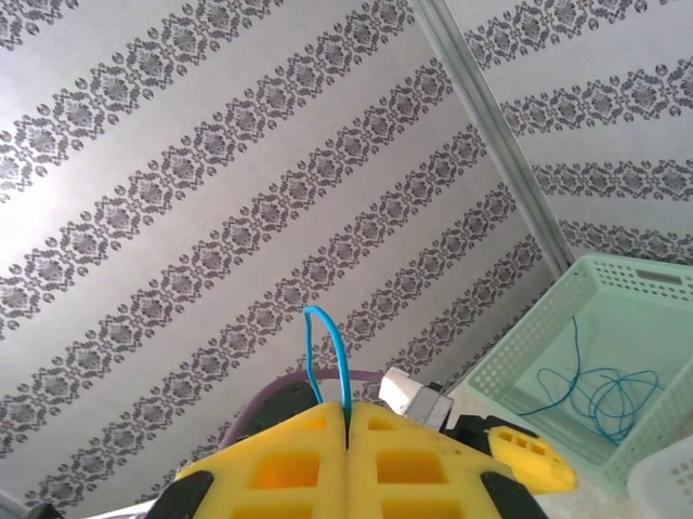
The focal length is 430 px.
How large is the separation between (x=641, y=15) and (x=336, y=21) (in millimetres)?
412

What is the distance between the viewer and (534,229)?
87.9cm

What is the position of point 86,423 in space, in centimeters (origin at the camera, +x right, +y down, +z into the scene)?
(-40.9, 25.0, 66.2)

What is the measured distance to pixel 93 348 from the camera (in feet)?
2.111

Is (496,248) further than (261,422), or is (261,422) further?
(496,248)

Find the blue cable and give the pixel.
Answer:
(343,366)

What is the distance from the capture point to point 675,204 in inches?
24.04

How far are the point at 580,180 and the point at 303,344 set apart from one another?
0.560m

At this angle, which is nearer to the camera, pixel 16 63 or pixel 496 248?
pixel 16 63

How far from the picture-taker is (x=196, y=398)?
2.345 feet

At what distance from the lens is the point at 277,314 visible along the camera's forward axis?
2.406ft

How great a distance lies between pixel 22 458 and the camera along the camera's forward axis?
64.0 cm

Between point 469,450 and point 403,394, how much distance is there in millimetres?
228

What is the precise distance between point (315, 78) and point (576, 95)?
0.393 meters

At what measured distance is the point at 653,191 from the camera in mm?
623

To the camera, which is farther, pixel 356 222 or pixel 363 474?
pixel 356 222

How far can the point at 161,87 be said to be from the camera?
0.604 m

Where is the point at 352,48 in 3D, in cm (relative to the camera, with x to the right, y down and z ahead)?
(0.9, -35.0, 68.6)
